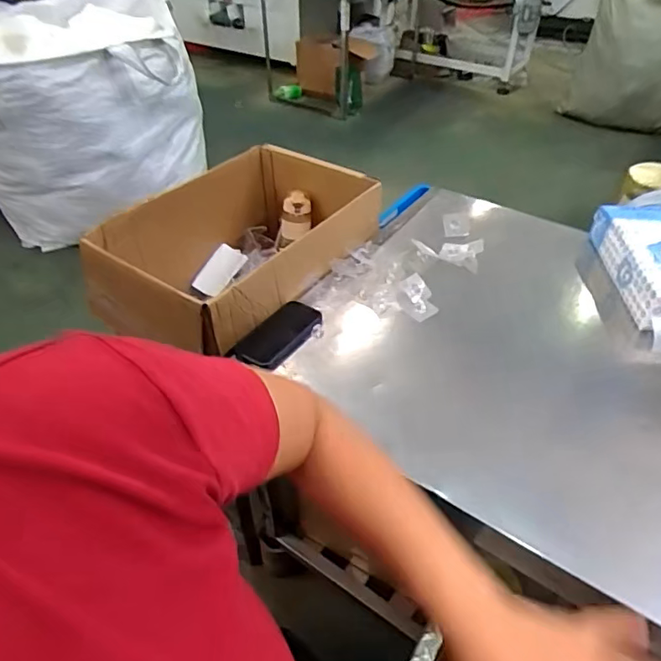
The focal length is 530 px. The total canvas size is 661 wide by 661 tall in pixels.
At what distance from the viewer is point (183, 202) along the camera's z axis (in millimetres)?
1166

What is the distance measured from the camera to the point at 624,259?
1037 mm

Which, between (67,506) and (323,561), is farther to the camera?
(323,561)

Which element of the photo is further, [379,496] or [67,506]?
[379,496]

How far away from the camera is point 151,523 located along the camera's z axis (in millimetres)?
241

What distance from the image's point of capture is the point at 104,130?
2202mm

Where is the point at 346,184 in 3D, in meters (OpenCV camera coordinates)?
(0.036, -0.343, 1.239)

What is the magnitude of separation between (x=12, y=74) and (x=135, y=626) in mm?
2410

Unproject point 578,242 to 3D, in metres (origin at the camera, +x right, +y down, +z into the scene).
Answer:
(0.569, -0.203, 1.214)

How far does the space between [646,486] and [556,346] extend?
31.9 cm

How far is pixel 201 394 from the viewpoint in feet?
1.000

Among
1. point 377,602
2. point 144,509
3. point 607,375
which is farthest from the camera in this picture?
point 377,602

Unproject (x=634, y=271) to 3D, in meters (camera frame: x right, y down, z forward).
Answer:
(0.580, -0.113, 1.010)

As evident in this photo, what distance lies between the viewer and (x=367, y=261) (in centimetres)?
112.2

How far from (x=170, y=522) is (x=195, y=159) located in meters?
2.634

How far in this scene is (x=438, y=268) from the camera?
1169 mm

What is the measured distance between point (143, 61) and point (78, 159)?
502 millimetres

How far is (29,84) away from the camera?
208.6 cm

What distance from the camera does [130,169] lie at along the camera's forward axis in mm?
2386

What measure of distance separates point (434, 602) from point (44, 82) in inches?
94.15

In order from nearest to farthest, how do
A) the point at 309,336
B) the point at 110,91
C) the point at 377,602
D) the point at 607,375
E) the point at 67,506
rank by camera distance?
the point at 67,506
the point at 309,336
the point at 607,375
the point at 377,602
the point at 110,91

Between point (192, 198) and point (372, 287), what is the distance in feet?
1.487

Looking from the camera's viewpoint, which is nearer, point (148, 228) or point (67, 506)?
point (67, 506)
